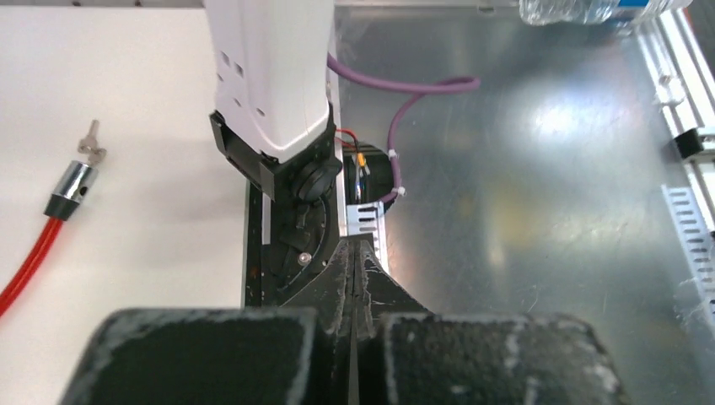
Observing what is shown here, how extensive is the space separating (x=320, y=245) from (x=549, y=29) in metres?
0.43

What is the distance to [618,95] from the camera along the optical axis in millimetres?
463

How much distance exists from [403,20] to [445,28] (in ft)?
0.19

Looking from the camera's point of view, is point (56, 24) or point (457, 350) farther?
point (56, 24)

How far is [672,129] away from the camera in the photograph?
1.479ft

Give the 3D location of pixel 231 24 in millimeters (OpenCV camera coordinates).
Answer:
(-60, -84, 169)

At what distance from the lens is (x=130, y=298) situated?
351mm

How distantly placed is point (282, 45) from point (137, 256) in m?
0.30

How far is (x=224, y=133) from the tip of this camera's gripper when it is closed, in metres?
0.16

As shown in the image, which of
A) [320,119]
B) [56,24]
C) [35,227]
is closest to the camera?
[320,119]

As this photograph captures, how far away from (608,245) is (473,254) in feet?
0.51

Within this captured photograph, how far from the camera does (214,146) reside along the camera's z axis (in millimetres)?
407

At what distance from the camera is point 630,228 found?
40.5cm

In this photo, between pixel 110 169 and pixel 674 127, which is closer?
pixel 110 169

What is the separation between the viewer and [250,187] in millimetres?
396

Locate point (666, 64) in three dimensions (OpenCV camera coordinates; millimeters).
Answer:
(412, -186, 482)

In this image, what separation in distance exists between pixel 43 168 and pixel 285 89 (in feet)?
1.18

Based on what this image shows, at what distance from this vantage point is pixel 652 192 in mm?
421

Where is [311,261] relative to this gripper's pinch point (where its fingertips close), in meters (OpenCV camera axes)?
(-0.046, 0.041, 0.212)

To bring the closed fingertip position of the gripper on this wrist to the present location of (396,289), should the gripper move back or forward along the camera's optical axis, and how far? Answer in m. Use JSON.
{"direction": "back", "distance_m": 0.057}

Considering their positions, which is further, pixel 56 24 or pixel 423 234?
pixel 56 24

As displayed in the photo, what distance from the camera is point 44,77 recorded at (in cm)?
42.1

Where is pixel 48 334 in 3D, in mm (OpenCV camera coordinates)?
(-291, 123, 336)

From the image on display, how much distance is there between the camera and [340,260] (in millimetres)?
117

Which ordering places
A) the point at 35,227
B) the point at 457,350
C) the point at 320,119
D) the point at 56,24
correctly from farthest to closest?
the point at 56,24 > the point at 35,227 > the point at 320,119 > the point at 457,350

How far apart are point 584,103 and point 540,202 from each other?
0.16 m

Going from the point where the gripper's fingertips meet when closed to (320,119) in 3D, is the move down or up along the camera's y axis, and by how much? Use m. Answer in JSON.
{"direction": "up", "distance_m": 0.073}
